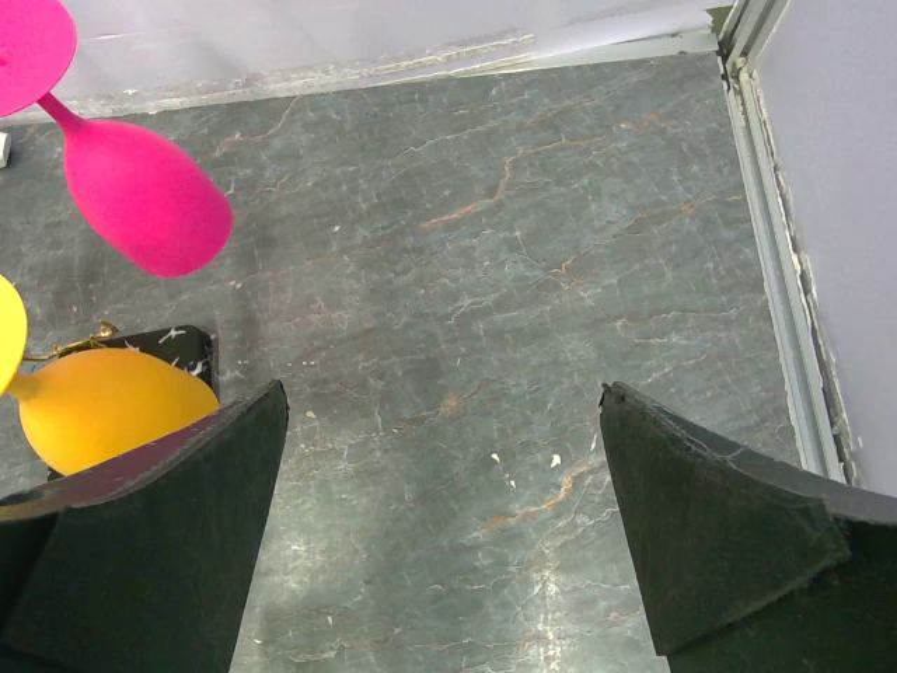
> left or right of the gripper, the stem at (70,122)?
Left
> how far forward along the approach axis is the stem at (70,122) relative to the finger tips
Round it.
Approx. 0.20 m
